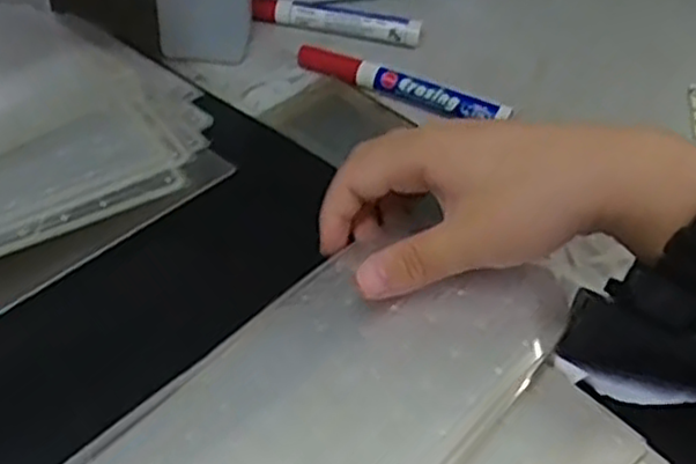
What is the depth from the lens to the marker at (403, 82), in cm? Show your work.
Edges: (298, 49), (509, 118)
Real span parallel to the image plane ≈ 13.4 cm
Apparent span = √((509 − 298)² + (118 − 49)²) = 222 px
Focal length ≈ 800 px
Depth = focal length × real span ÷ apparent span = 800 × 13.4 ÷ 222 = 48.3 cm
